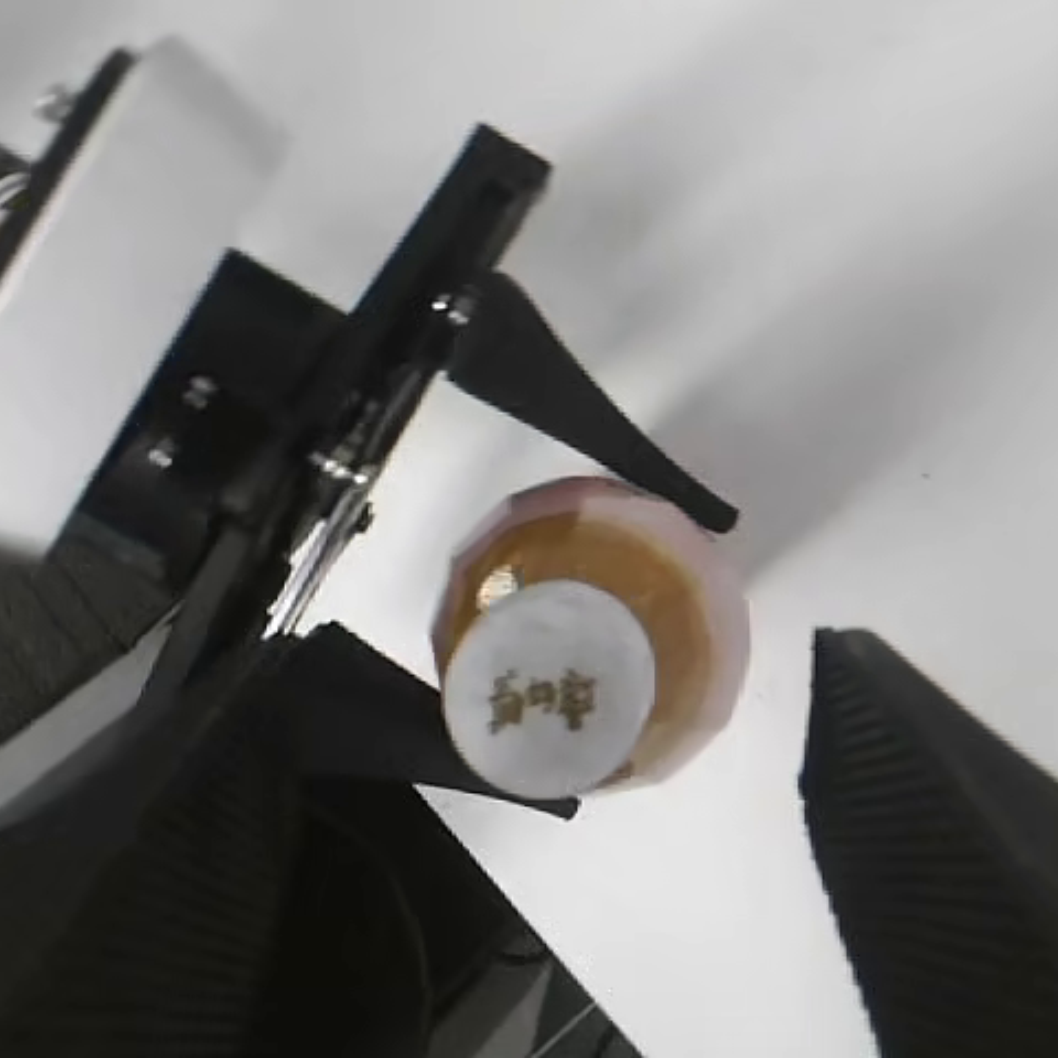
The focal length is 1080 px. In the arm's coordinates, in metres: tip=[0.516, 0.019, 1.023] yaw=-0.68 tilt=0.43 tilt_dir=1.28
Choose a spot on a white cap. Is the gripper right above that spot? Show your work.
White cap: pixel (552, 673)
Going straight down, the gripper lands at: (590, 658)
Offset right in the image ≈ -0.006 m
Offset up in the image ≈ -0.002 m
Image right, in the arm's axes = (cos(yaw), sin(yaw)) = (cos(-0.68), sin(-0.68)) = (0.778, -0.629)
Image up, in the arm's axes = (-sin(yaw), cos(yaw)) = (0.629, 0.778)
Move = offset right × image right + offset up × image up = -0.006 × (0.778, -0.629) + (-0.002) × (0.629, 0.778) = (-0.006, 0.002) m
Target = tip + move = (0.516, 0.019) + (-0.006, 0.002) = (0.510, 0.021) m
Distance to move = √((-0.006)² + 0.002²) = 0.006 m
Lined up (within 0.02 m)? 0.006 < 0.02, so yes
